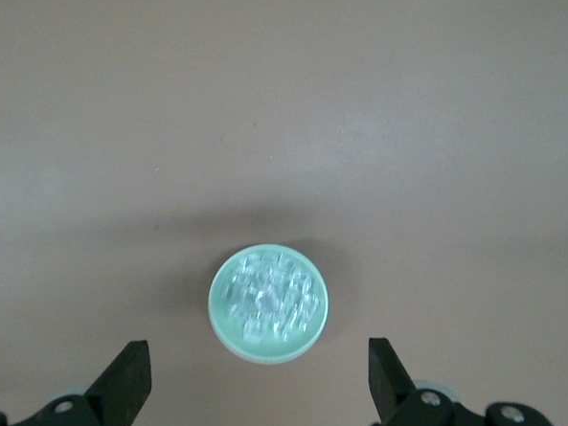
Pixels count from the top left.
(1) Distance of the point at <433, 424> from the lens (millimeters)? Roughly is fine. Just the number.
Solution: 94
(2) Need depth of the point at <5, 56> from the camera. Use millimeters. Roughly is fine. Just the number.
Solution: 453
(3) How long would a straight line from the point at <540, 5> to the point at <433, 424> be (millimeters)? Roughly is fine. Just the number.
Solution: 521
